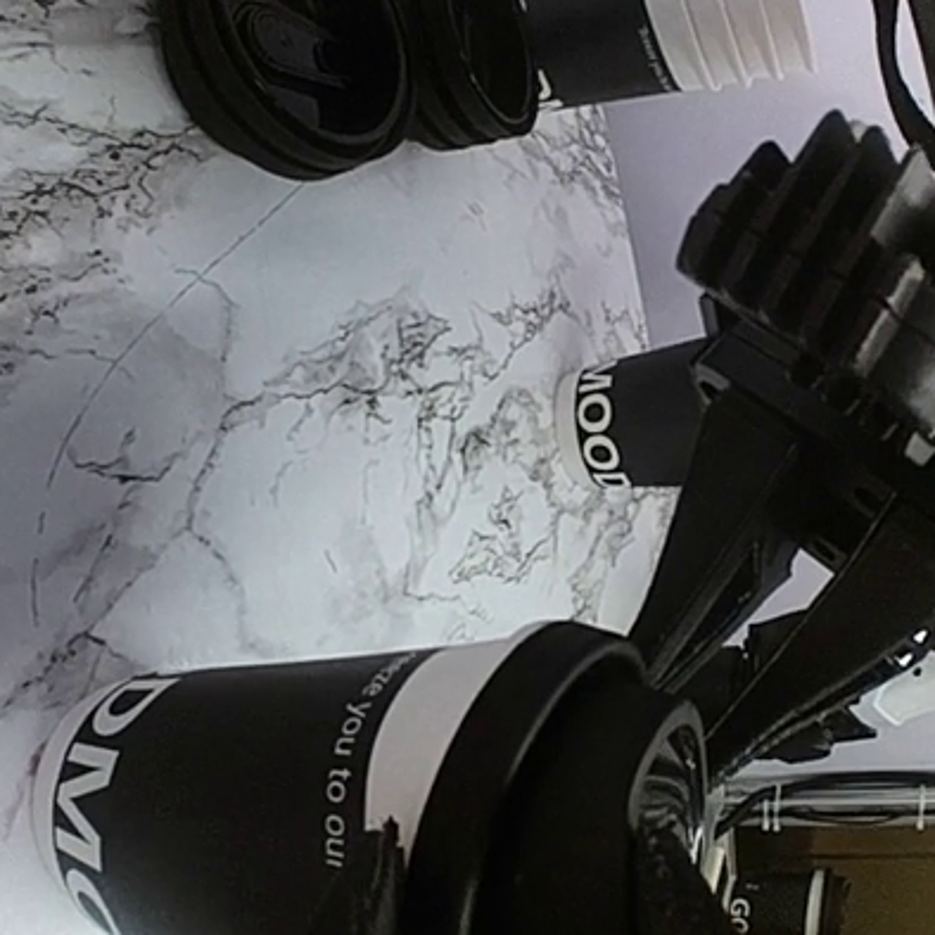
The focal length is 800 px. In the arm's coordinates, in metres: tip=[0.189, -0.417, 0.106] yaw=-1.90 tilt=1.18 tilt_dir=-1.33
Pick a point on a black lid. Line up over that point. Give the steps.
Black lid: at (285, 55)
Going straight down, the gripper lands at: (516, 867)
Error right in the picture ≈ 0.054 m (measured parallel to the ground, though from here the point appears left of the landing spot)
Error up in the picture ≈ 0.173 m
Picture right, in the arm's axes = (cos(yaw), sin(yaw)) = (cos(-1.90), sin(-1.90)) = (-0.323, -0.946)
Picture up, in the arm's axes = (-sin(yaw), cos(yaw)) = (0.946, -0.323)
Move = error right * picture right + error up * picture up = 0.054 * (-0.323, -0.946) + 0.173 * (0.946, -0.323) = (0.146, -0.107) m
New position = tip + move = (0.189, -0.417) + (0.146, -0.107) = (0.335, -0.524) m
Distance to move = sqrt(0.146^2 + (-0.107)^2) = 0.181 m
Already lined up (within 0.02 m)? 0.181 >= 0.02, so no
